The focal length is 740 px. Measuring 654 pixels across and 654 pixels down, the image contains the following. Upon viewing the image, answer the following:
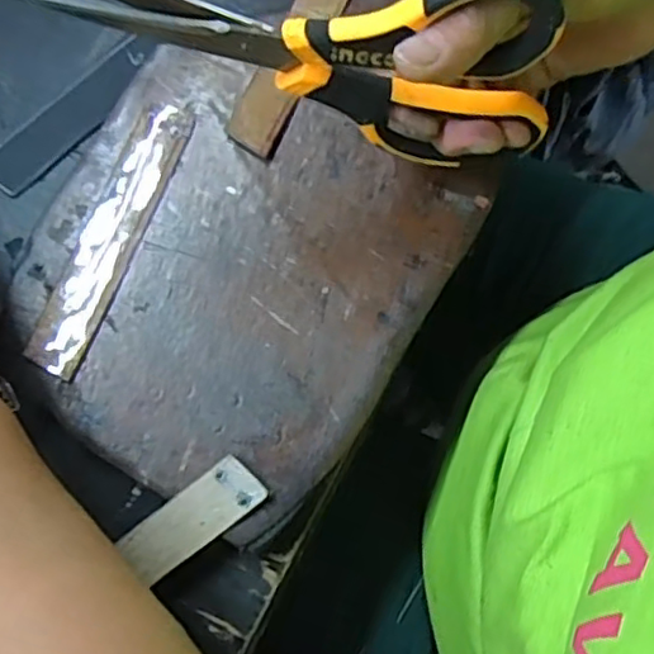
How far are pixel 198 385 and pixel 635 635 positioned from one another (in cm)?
19.5

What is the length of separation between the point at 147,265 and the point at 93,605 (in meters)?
0.15

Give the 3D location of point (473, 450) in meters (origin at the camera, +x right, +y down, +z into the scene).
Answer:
(0.074, 0.063, 0.371)

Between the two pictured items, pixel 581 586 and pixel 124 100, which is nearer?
pixel 581 586

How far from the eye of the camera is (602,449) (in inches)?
10.56

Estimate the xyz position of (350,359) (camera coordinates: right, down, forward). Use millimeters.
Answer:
(10, 15, 322)

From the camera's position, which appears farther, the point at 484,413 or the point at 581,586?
the point at 484,413

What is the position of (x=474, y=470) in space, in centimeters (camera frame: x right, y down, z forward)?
(7.4, 7.3, 36.6)

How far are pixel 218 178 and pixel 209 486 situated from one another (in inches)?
5.53

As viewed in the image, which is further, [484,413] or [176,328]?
[484,413]

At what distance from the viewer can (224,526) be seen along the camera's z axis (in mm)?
302

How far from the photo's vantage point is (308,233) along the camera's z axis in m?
0.34

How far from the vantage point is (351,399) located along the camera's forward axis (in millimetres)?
317

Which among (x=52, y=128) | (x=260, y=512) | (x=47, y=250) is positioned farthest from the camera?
(x=52, y=128)

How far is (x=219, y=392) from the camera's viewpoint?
0.32 m

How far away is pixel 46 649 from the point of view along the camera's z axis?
21.8 centimetres

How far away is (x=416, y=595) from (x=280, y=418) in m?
0.15

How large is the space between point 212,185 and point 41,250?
82mm

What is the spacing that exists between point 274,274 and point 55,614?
0.17 m

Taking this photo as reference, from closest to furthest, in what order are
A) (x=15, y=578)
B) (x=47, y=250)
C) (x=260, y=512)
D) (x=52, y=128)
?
(x=15, y=578)
(x=260, y=512)
(x=47, y=250)
(x=52, y=128)

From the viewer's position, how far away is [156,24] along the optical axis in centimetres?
26.8

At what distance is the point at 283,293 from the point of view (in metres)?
0.33

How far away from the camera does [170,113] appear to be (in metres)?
0.35
